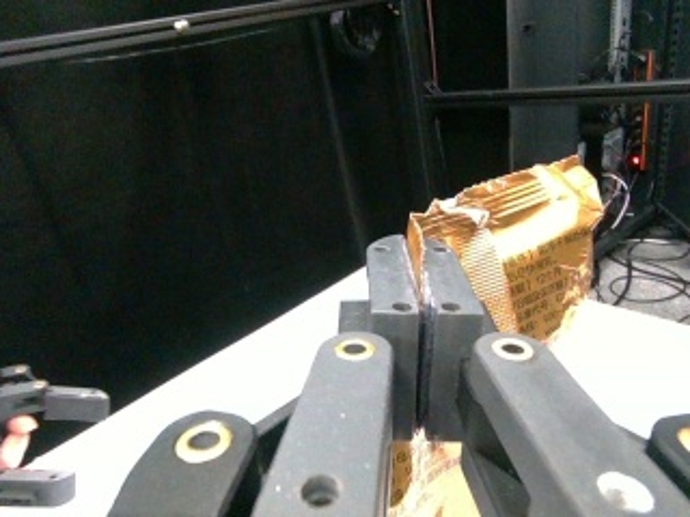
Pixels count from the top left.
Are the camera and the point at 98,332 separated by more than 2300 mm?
Nope.

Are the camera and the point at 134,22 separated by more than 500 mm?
Yep.

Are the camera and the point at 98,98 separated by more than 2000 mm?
Nope.

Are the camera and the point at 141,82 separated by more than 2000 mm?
Nope.

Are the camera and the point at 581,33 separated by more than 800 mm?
Yep.

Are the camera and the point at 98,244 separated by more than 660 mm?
Yep.

